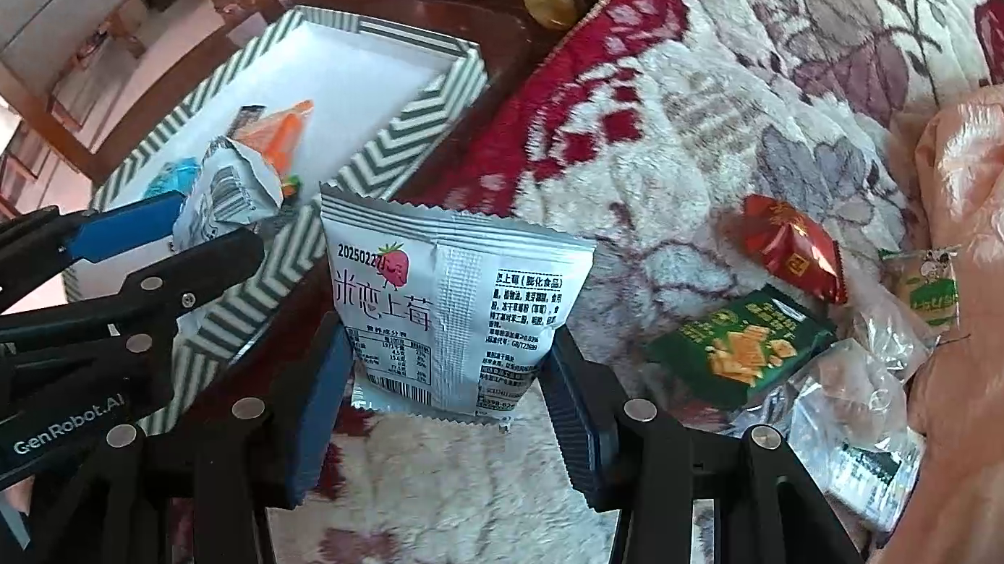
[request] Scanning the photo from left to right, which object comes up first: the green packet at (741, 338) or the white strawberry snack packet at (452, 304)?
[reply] The white strawberry snack packet.
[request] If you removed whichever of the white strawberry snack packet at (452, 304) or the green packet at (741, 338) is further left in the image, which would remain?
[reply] The green packet.
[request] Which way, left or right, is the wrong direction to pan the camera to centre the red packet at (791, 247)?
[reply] Left.
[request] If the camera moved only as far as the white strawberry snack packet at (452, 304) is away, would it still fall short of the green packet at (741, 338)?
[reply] Yes.
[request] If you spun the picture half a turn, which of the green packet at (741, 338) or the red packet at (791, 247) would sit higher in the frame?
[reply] The green packet.
